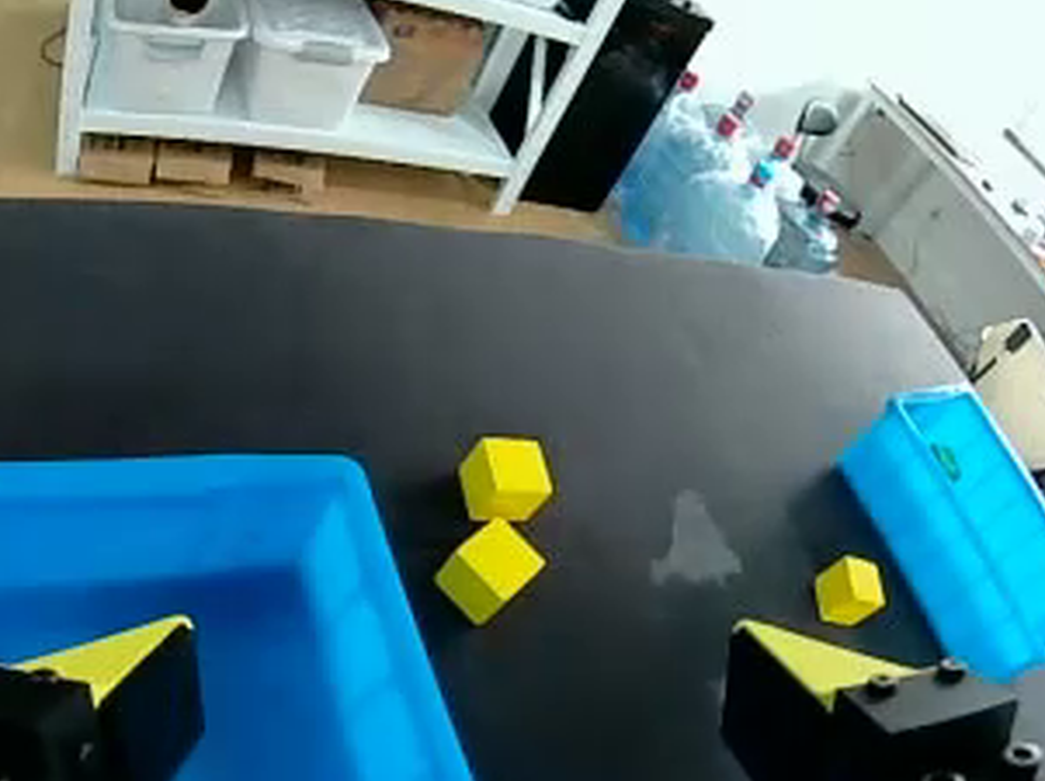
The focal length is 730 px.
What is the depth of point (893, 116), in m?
2.472
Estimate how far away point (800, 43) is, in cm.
245.5
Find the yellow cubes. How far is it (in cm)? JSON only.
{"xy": [484, 567], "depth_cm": 29.7}
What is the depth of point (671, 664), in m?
0.330
